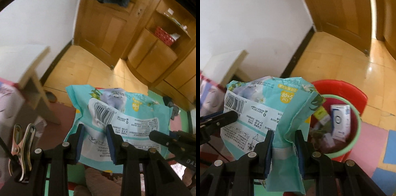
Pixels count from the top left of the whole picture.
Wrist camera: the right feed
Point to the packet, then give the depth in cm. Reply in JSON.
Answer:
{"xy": [263, 110], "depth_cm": 16.7}

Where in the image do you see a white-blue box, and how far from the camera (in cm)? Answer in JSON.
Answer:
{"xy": [340, 121], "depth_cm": 41.0}

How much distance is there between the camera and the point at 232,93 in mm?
172

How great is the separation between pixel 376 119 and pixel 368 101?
172mm

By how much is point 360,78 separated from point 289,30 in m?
0.858

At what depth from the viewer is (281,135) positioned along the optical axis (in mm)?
109

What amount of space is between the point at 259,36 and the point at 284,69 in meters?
0.466

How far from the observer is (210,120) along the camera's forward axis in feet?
0.362

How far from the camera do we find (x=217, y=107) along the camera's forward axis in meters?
0.274

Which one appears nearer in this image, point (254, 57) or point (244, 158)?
point (244, 158)

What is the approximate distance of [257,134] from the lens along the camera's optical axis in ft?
0.499

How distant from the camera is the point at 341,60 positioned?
1105 mm

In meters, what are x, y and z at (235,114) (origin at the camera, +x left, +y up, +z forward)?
(0.097, -0.026, 0.155)

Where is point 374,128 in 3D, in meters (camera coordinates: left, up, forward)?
(-0.605, -0.220, 0.699)

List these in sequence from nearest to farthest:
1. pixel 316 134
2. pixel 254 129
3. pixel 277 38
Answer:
pixel 254 129, pixel 316 134, pixel 277 38

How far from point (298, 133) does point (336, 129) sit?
373 millimetres

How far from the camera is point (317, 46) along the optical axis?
131.9cm

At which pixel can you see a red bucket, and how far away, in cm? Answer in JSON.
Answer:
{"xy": [348, 91], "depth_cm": 43.9}

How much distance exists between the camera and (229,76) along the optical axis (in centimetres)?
29.8

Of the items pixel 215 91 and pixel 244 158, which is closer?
pixel 244 158
